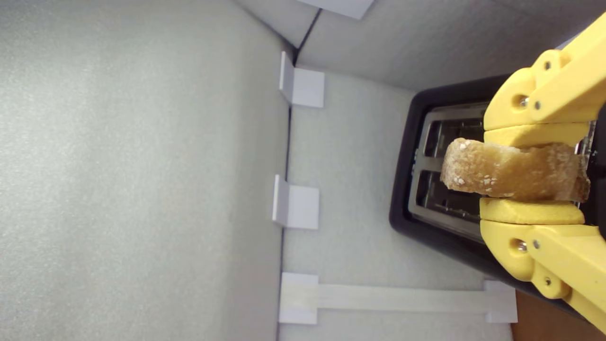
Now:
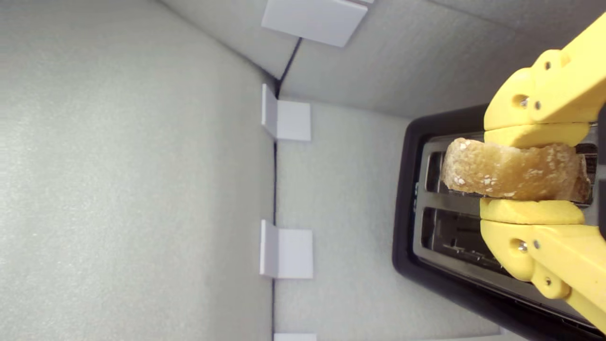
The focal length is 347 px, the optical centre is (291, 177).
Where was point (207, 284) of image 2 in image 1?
[230, 220]
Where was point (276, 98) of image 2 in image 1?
[293, 66]
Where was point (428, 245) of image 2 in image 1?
[421, 204]
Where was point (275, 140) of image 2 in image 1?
[290, 105]
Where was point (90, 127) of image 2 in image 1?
[139, 79]
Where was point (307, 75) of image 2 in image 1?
[324, 44]
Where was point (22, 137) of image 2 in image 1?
[85, 82]
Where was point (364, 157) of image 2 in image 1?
[371, 126]
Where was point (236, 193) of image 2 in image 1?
[255, 148]
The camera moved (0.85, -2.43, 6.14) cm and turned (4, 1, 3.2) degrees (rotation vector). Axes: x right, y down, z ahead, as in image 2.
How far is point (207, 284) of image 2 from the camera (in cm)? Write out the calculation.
Match in image 1: (230, 220)
Lens distortion: small
With the camera's turn undone = (230, 220) rotated by (-4, -1, -3.2) degrees = (226, 249)
Parallax in y = 249 - 284 = -35 px
Pixels from centre = 249 - 177 = 72 px
Depth = (focal length * move down - pixels from centre * move ahead) / parallax = (347 * (-2.43) - 72 * 6.14) / (-35) = (-843.21 - 442.08) / (-35) = -1285.29 / (-35) = 36.7 cm
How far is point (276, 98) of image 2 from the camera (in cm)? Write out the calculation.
Match in image 1: (293, 66)
Lens distortion: small
With the camera's turn undone = (293, 66) rotated by (-4, -1, -3.2) degrees = (282, 92)
Parallax in x = 282 - 276 = 6 px, too small to triangulate
Depth by eye ≈ 63.1 cm
